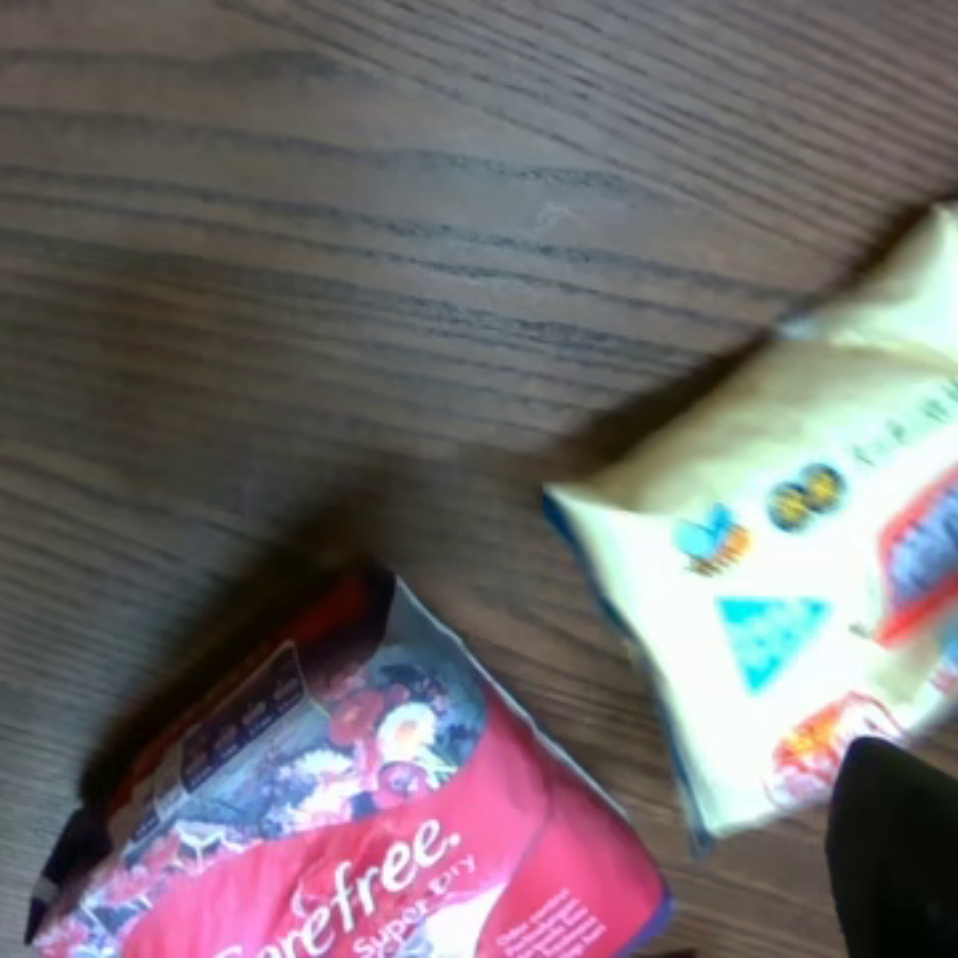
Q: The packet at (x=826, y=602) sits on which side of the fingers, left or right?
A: right
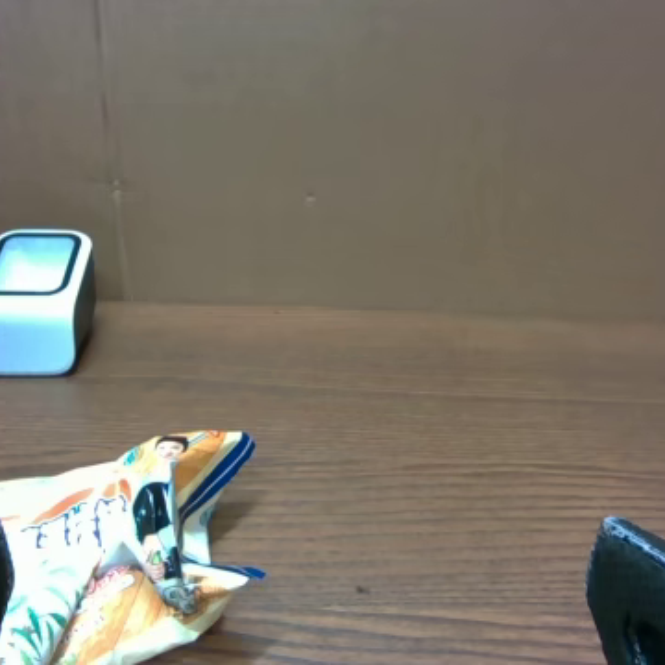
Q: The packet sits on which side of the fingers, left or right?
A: left
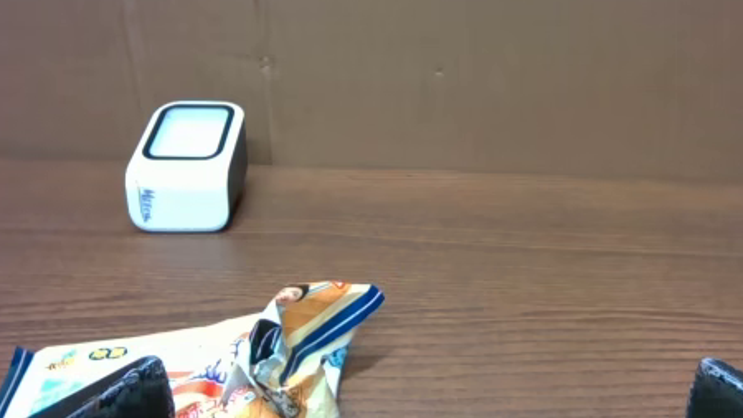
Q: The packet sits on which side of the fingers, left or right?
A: left
